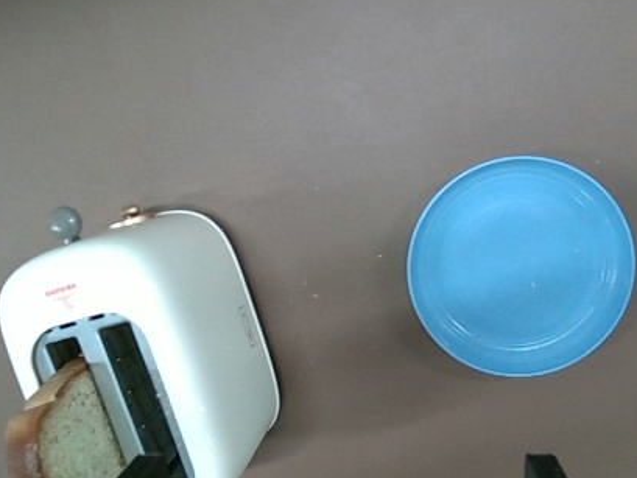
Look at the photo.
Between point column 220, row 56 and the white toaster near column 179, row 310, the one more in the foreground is the white toaster near column 179, row 310.
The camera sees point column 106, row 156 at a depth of 59.0 centimetres.
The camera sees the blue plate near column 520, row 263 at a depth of 53.1 centimetres.
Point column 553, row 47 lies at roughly 50.2 centimetres from the camera.
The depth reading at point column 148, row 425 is 46.7 centimetres.
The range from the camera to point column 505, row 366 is 53.9 centimetres.
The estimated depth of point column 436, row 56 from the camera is 52.2 centimetres.
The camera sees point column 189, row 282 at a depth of 46.7 centimetres.
